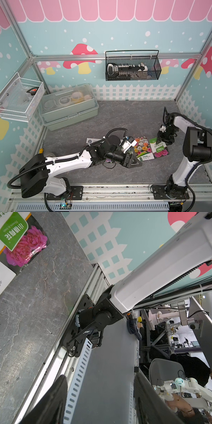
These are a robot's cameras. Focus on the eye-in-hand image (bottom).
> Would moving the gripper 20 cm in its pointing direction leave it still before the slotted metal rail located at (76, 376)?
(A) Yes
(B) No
B
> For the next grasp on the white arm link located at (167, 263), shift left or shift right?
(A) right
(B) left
A
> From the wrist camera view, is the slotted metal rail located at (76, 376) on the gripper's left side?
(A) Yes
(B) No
A
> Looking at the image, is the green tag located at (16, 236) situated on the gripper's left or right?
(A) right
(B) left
B
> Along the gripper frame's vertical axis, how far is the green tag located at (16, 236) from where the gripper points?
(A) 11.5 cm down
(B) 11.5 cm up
B
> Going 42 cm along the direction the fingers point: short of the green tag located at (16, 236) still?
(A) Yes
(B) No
B
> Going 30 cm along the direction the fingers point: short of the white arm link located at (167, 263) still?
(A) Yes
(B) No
B
